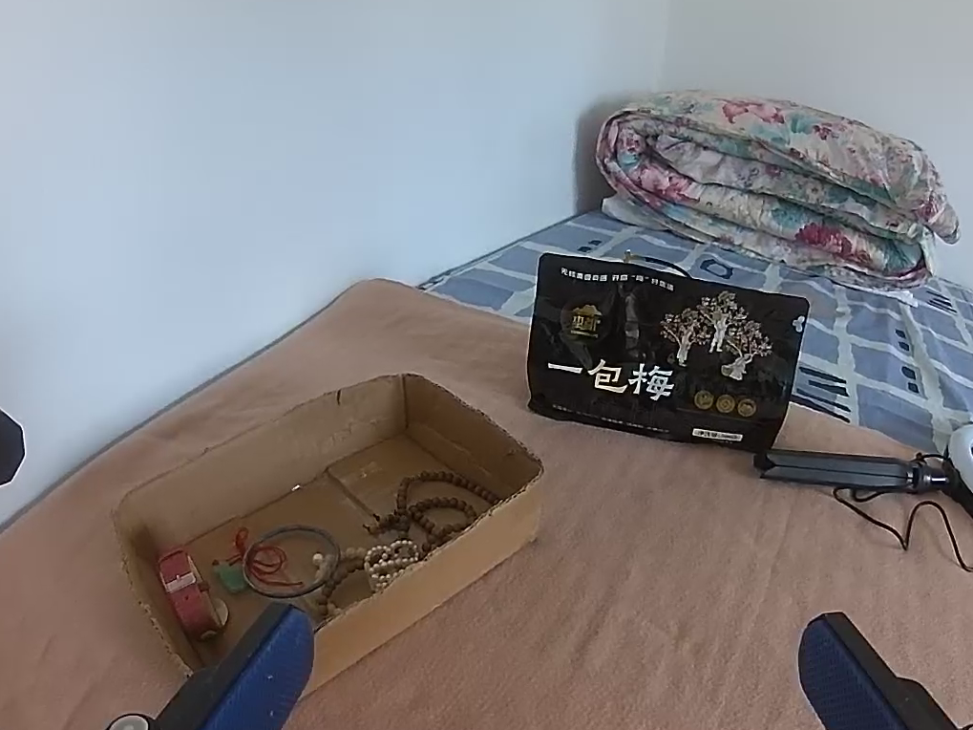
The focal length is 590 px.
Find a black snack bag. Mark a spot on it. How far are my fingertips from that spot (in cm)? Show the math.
Where the fingertips would meet: pixel (555, 597), depth ~ 12.9 cm
Black snack bag: pixel (633, 348), depth ~ 50.6 cm
Forward = object depth - fingertip depth = 50.6 - 12.9 = 37.7 cm
Right of the fingertips ~ 7.1 cm
Down from the fingertips ~ -11.3 cm
Distance = sqrt(forward**2 + right**2 + down**2) = sqrt(37.7**2 + 7.1**2 + (-11.3)**2) = 40.0 cm
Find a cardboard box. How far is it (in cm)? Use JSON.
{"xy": [326, 464], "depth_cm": 44.5}
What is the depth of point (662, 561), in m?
0.412
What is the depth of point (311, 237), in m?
0.619
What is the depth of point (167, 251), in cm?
45.1
